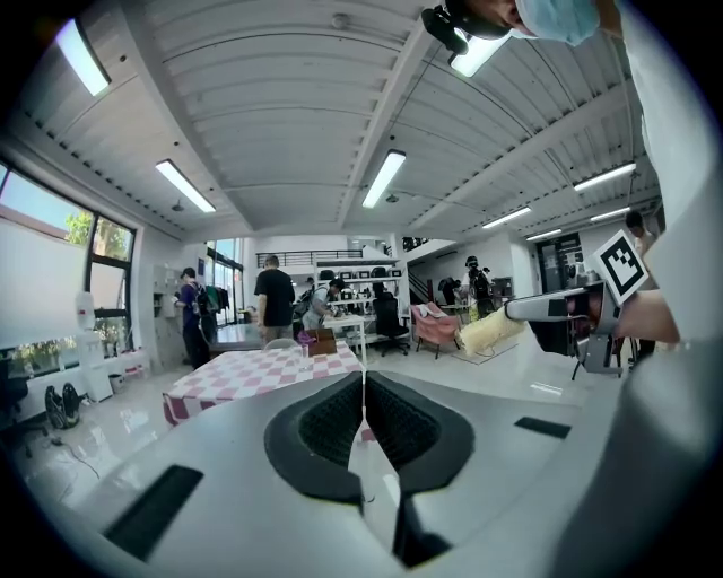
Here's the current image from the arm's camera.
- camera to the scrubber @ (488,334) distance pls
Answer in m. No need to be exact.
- Around 0.19m.
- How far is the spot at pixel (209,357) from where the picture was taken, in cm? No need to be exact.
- 244cm, roughly.
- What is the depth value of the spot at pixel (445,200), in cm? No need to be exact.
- 294cm or so.
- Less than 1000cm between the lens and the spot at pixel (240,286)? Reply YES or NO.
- YES
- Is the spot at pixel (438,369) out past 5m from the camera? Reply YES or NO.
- NO
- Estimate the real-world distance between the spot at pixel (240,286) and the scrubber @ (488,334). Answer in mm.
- Somewhere around 6511mm.
